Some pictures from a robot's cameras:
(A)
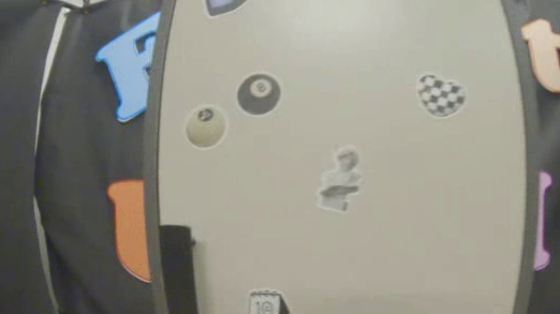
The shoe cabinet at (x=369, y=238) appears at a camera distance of 302 mm.
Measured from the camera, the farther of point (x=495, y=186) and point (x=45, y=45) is point (x=45, y=45).
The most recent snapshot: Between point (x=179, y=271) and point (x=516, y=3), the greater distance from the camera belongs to point (x=516, y=3).
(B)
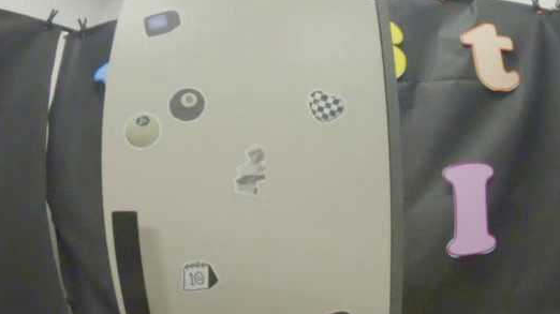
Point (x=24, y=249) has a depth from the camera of 866 mm.
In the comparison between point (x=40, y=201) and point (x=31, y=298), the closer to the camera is point (x=31, y=298).
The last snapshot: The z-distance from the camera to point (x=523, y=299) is 798 mm.
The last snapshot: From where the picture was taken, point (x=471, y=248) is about 882 mm away.
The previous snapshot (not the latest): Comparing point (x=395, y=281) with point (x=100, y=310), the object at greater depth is point (x=100, y=310).
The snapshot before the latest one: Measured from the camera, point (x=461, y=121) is 292 mm away.
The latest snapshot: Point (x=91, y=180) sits 1070 mm from the camera.
